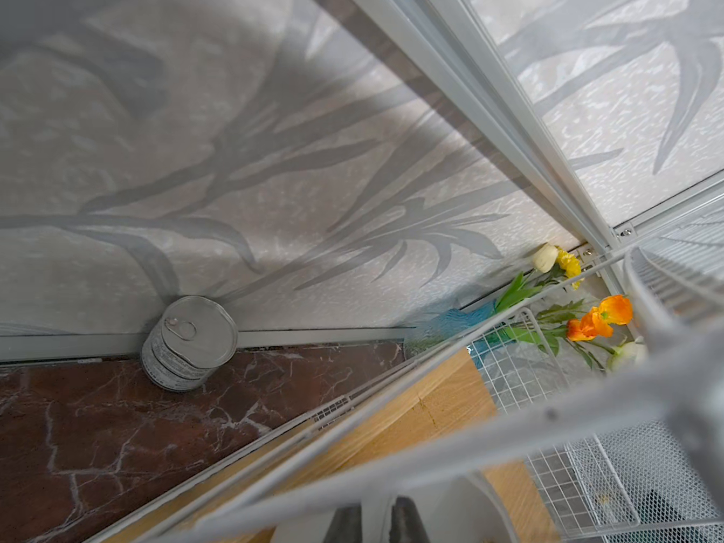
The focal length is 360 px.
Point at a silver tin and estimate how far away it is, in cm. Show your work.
Pixel: (191, 343)
Edges: (162, 316), (212, 371)
Size in pixels = sqrt((212 - 162)^2 + (371 - 316)^2) = 74 px
Actual size ≈ 6.8 cm
Distance = focal length * actual size / size in pixels = 360 * 6.8 / 74 = 33.1 cm
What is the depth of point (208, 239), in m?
0.306
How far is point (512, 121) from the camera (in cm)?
23.1
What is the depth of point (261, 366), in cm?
47.5
